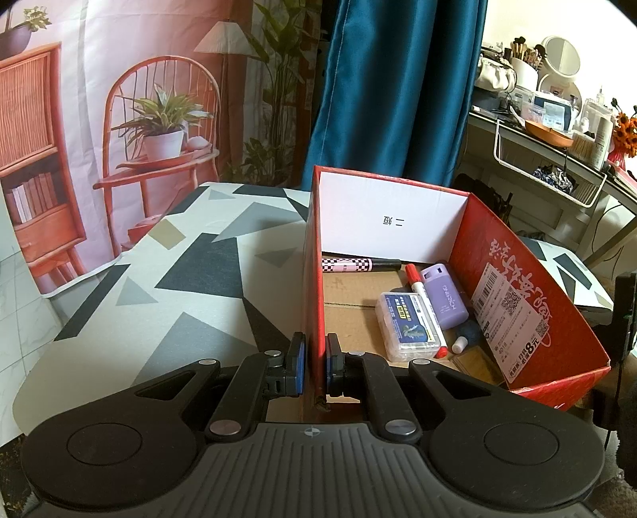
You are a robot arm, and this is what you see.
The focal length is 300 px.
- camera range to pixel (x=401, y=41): 41.0 centimetres
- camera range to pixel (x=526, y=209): 108.6 centimetres
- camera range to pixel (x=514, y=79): 62.9 centimetres
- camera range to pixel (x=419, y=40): 40.7 centimetres
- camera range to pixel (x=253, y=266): 38.2 centimetres
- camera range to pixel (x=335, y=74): 46.7 centimetres
